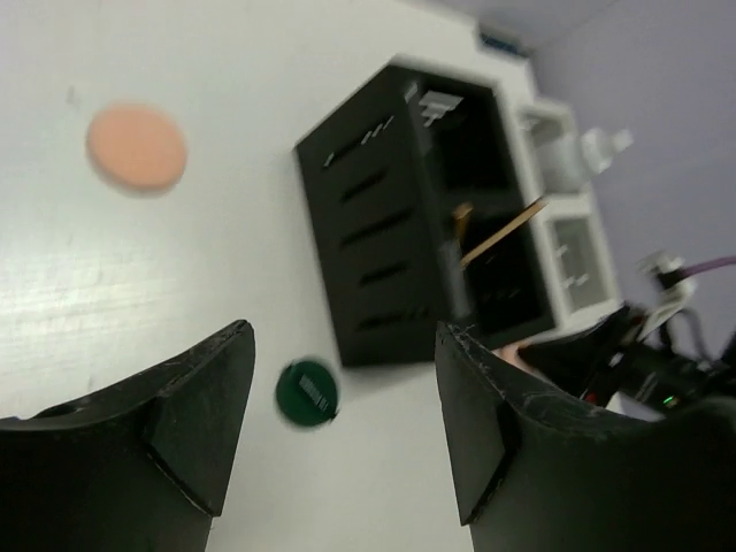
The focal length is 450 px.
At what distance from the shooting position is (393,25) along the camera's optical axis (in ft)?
1.610

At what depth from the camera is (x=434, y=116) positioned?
344mm

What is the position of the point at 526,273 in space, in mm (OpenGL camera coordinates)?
(120, 5, -325)

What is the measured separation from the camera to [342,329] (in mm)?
353

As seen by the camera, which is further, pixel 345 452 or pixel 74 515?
pixel 345 452

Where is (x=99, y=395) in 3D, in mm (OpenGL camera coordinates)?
(-49, -22, -85)

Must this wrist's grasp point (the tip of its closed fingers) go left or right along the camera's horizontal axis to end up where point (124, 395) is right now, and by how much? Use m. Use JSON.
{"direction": "left", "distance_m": 0.038}

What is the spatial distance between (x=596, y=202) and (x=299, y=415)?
56.0cm

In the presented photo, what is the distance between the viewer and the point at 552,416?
0.071 m

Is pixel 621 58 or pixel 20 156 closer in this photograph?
pixel 20 156

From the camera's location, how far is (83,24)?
0.295m

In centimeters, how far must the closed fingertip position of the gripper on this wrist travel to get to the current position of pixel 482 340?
14.9

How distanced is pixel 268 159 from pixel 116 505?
1.059ft

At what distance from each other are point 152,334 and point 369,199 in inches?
6.52

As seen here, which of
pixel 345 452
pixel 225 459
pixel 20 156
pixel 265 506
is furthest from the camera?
pixel 345 452

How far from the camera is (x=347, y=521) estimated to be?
1.113 feet

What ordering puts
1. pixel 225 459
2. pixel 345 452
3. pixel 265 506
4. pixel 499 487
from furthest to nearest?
pixel 345 452
pixel 265 506
pixel 225 459
pixel 499 487

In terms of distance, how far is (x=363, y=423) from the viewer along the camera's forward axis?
36.6 cm

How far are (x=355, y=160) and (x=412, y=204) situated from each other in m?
0.062

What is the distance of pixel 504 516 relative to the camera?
78 millimetres

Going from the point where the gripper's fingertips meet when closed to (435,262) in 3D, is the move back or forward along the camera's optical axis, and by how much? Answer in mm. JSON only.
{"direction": "forward", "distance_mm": 120}

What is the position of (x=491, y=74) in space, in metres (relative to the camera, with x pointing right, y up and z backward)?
(0.175, 0.273, -0.594)

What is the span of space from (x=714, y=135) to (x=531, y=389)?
25.44 inches

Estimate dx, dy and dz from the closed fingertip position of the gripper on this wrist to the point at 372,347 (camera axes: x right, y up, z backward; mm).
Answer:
(14, -32, -178)

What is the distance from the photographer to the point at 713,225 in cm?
56.1

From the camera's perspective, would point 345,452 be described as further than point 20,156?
Yes

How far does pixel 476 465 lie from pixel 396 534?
31.5 cm
